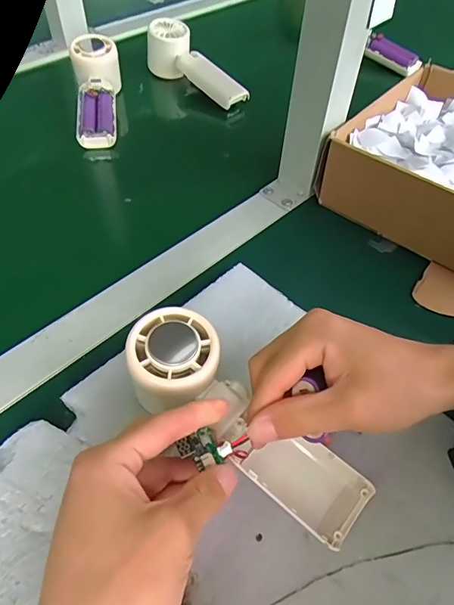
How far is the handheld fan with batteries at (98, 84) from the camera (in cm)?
51.7
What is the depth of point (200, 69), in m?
0.546
